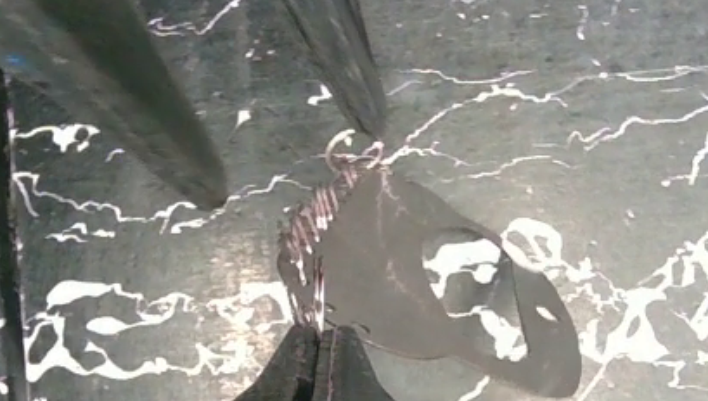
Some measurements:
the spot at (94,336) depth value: 29.8 centimeters
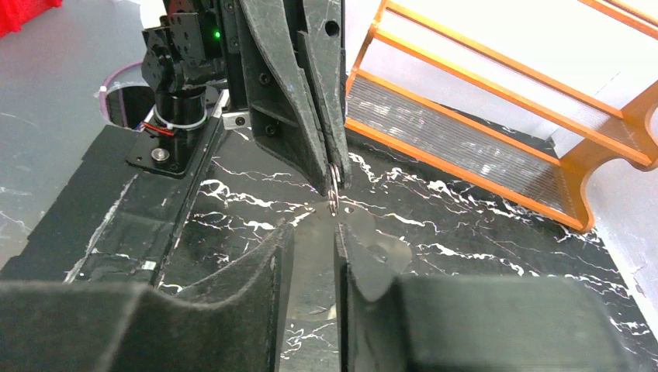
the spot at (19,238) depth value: 31.4 centimeters
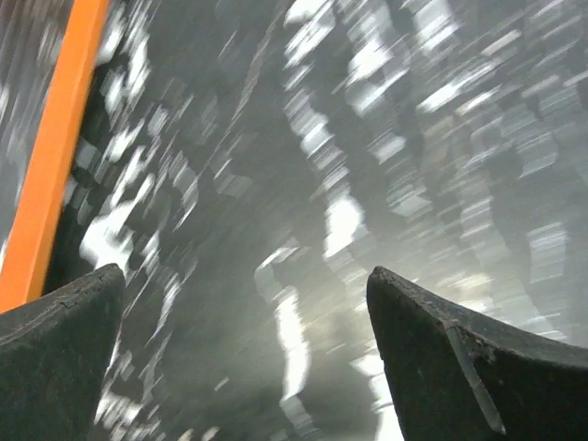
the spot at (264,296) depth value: 19.9 centimeters
